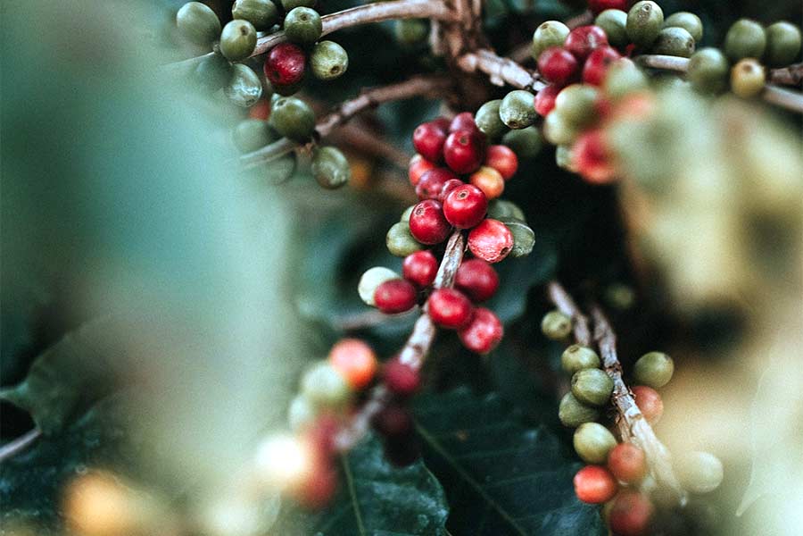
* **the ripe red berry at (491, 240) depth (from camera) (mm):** 343
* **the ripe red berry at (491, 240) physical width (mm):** 13
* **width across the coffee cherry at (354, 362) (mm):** 14
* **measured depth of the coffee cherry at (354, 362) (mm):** 286
